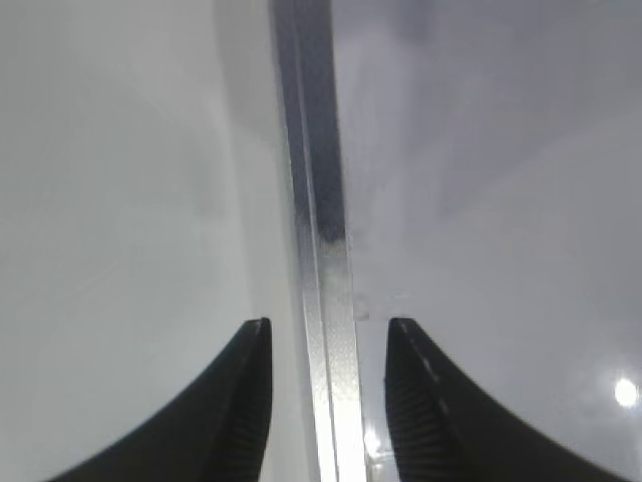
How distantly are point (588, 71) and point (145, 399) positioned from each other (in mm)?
184

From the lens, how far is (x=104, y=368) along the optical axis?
168 mm

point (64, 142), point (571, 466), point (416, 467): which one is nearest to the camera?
point (571, 466)

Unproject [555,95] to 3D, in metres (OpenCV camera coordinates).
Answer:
(0.076, -0.042, 0.162)

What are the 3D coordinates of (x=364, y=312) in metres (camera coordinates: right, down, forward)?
(0.015, 0.030, 0.171)

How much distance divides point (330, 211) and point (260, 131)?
34 millimetres

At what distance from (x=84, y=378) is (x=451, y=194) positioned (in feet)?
0.452

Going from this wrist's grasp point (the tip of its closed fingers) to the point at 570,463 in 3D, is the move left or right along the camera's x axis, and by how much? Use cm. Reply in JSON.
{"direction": "right", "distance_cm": 3.0}

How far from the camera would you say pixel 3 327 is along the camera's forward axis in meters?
0.160

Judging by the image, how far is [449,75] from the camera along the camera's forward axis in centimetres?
15.7

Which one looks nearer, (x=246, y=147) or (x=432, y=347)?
(x=432, y=347)

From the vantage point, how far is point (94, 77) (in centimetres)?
14.8

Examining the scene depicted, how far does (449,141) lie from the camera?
16.1 cm

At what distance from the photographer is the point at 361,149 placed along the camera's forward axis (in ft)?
0.521

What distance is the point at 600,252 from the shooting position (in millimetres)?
177

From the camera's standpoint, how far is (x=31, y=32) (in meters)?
0.143

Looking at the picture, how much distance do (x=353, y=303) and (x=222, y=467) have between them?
0.345 feet

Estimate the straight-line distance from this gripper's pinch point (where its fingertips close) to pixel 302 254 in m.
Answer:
0.049

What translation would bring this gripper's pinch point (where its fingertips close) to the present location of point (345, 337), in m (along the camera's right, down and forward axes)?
(0.006, 0.008, 0.052)

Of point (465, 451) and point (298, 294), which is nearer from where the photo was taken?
point (465, 451)

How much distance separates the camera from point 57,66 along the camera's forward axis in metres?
0.145

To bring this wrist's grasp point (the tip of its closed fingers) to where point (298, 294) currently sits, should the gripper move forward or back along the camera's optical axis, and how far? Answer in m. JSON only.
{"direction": "forward", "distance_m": 0.048}

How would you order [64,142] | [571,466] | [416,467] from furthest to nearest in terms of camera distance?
[64,142], [416,467], [571,466]

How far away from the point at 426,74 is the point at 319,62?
0.112 feet

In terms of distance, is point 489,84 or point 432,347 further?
point 489,84

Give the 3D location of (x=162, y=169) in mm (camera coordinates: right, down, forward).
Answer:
(-50, -17, 156)

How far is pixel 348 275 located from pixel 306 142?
47 mm
